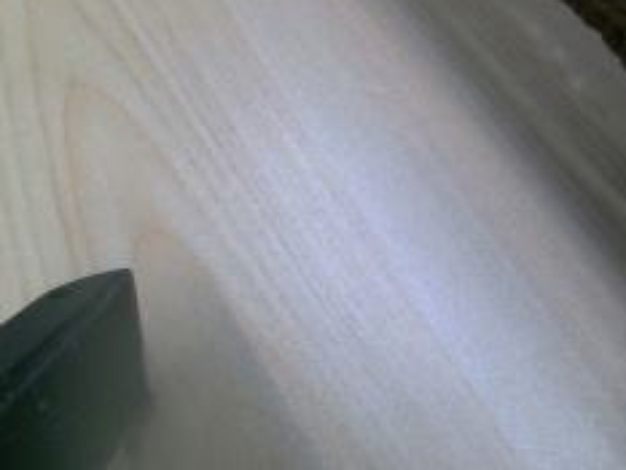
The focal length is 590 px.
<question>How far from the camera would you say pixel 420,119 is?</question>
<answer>4.7 inches.</answer>
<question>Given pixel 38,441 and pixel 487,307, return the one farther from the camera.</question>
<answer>Pixel 487,307.</answer>
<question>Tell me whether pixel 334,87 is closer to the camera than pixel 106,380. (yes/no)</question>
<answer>No.</answer>
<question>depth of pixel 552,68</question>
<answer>4.9 inches.</answer>
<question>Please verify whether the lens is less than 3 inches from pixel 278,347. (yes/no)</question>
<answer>No.</answer>
